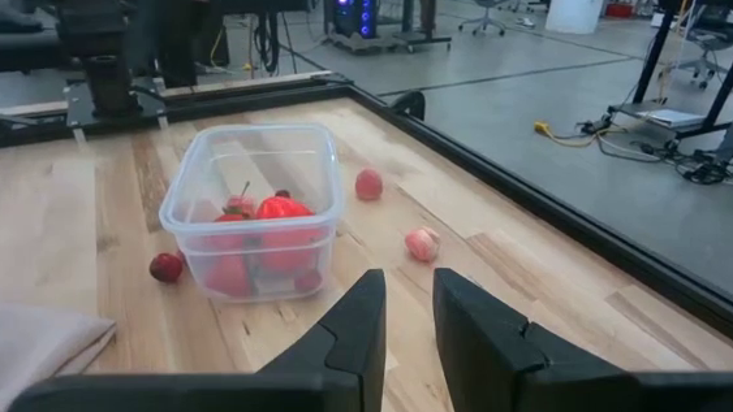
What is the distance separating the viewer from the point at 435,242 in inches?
14.66

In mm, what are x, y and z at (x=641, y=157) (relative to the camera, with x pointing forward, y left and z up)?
(2604, -1706, 299)

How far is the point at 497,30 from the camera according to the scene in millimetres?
5514

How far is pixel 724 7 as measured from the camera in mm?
2347

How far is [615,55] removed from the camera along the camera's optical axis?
476.5 cm

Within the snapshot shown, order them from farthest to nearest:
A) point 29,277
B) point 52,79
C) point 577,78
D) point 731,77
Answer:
point 577,78 → point 731,77 → point 52,79 → point 29,277

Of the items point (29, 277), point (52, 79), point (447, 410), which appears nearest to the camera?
point (447, 410)

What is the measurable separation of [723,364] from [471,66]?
4311 mm

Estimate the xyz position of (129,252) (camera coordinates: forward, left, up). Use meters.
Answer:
(0.375, 0.211, -0.042)

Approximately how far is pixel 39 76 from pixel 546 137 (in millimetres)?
2743

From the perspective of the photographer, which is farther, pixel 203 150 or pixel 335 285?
pixel 203 150

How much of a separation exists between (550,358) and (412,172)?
0.46 metres

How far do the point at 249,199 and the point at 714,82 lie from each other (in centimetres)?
459.7

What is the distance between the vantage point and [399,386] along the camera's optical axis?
26.9cm

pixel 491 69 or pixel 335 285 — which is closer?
pixel 335 285

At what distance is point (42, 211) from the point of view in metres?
0.43

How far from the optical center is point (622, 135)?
9.493ft

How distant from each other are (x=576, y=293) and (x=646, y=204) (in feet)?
7.19

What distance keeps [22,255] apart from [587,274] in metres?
0.49

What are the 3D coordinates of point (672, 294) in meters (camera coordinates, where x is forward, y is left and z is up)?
(0.338, -0.248, -0.072)

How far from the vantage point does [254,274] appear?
0.30 m

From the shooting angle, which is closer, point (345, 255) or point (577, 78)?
point (345, 255)

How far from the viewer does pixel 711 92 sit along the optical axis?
135.09 inches
